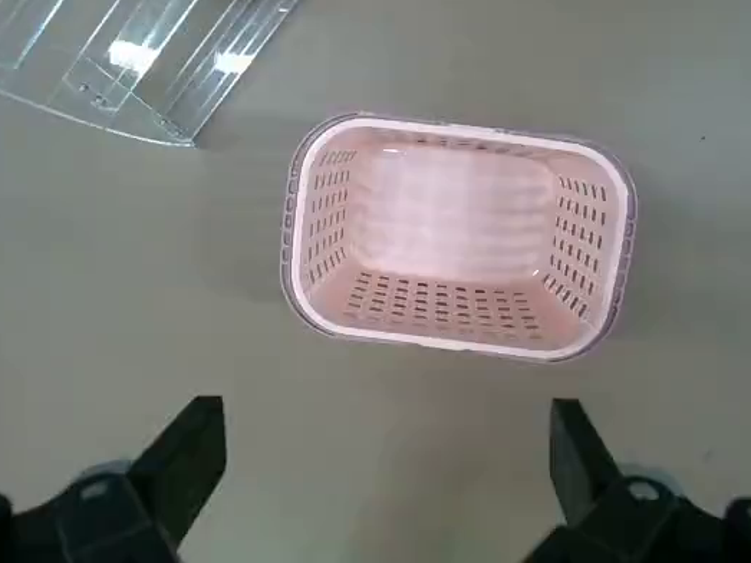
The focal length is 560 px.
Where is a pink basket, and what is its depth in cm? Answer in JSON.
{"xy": [435, 236], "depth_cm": 65.3}
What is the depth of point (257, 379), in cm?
69.0
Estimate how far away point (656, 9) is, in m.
0.615
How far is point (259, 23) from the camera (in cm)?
61.9
